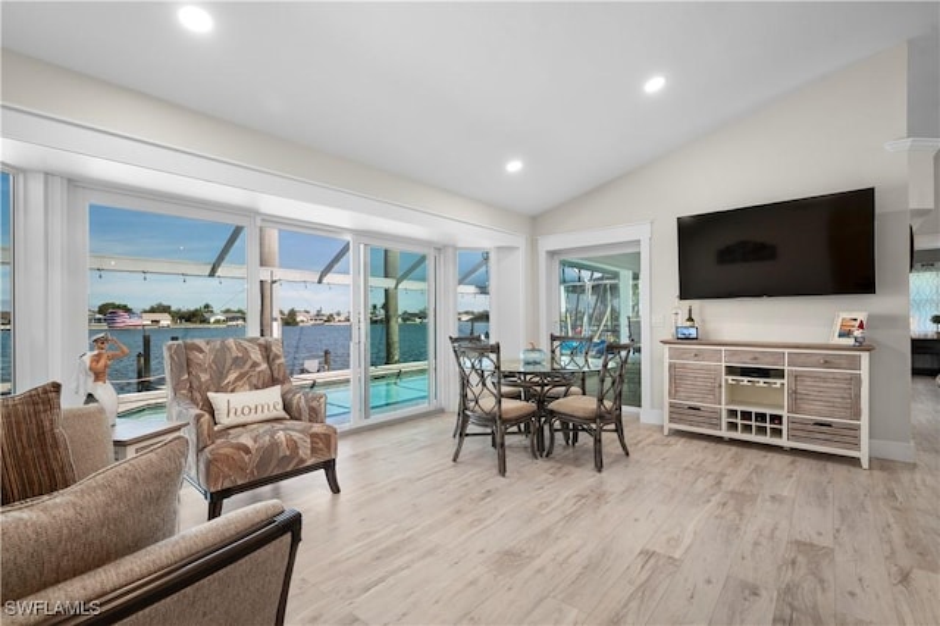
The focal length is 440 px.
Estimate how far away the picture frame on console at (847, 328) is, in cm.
359.2
